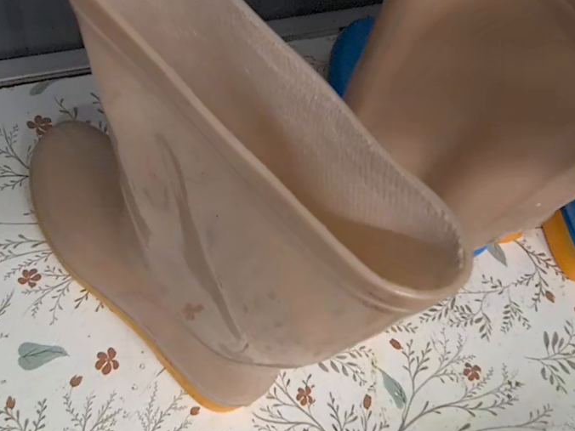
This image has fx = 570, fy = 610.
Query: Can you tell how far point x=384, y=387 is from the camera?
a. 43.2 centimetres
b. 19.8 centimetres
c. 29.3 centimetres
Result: a.
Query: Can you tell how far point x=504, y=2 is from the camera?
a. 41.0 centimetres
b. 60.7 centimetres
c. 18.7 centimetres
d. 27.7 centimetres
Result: d.
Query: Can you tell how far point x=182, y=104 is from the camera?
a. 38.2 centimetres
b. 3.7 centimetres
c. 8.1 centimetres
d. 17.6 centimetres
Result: d.
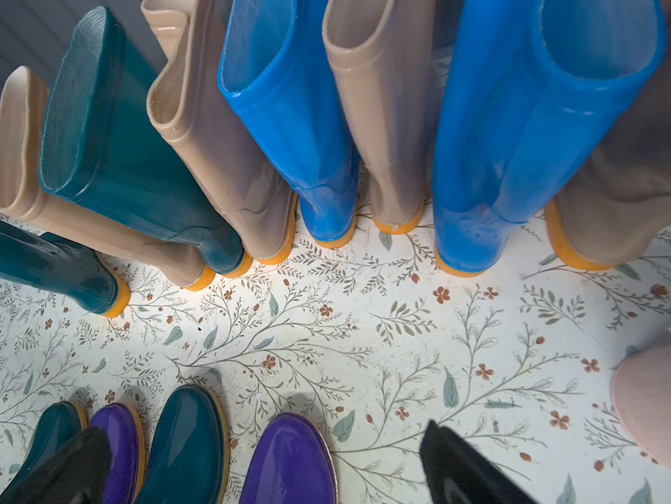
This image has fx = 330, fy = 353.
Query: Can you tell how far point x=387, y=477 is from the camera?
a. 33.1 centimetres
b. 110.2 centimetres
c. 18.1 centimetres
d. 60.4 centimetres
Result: a.
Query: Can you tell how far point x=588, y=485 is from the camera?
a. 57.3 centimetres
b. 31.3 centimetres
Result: b.
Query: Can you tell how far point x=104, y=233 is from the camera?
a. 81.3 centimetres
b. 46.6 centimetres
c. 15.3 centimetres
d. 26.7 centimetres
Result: d.
